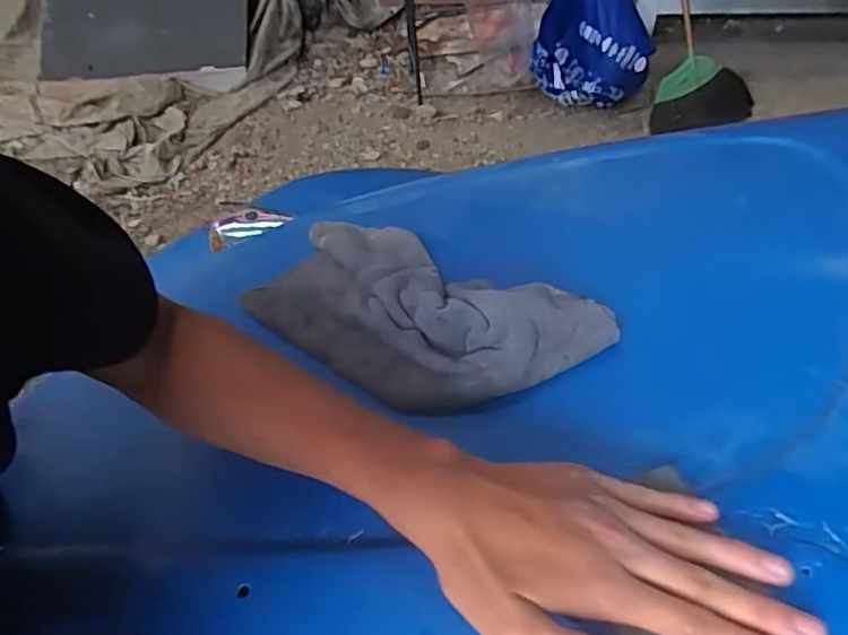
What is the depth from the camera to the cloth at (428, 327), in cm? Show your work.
Edges: (308, 230), (614, 344)
Physical size across the line of sight: about 25.4 cm
Size in pixels = sqrt((614 - 308)^2 + (344 - 230)^2) = 327 px
Focal length: about 670 px
Distance from the camera = focal length * physical size / size in pixels = 670 * 25.4 / 327 = 52.0 cm
